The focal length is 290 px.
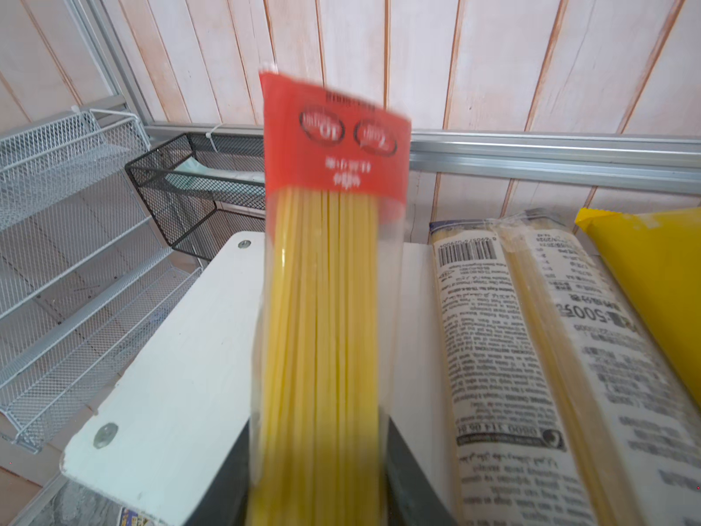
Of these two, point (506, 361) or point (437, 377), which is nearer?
point (506, 361)

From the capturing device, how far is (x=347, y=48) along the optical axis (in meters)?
0.321

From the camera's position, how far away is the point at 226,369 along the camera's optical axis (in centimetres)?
17.0

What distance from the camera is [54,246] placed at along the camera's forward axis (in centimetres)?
40.5

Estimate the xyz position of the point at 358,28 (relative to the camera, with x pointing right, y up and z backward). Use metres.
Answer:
(0.007, 0.230, -0.307)

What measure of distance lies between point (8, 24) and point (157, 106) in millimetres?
184

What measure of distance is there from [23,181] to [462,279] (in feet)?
1.548

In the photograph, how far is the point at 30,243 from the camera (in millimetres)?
376

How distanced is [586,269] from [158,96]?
0.585 m

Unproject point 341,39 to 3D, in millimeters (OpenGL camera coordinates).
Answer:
(-12, 228, -318)

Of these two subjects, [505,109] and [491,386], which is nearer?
[491,386]

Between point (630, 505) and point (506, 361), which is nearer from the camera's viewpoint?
point (630, 505)

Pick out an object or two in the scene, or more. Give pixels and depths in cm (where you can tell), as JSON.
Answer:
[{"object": "white label", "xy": [497, 351], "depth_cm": 14.5}, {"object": "red bag", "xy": [320, 272]}]

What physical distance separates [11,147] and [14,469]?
485 mm

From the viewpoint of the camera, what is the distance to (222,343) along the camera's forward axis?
0.601ft

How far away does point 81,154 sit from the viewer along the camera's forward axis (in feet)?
1.090

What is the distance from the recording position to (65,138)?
0.367m

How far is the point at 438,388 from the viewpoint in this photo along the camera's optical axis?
15.8 centimetres
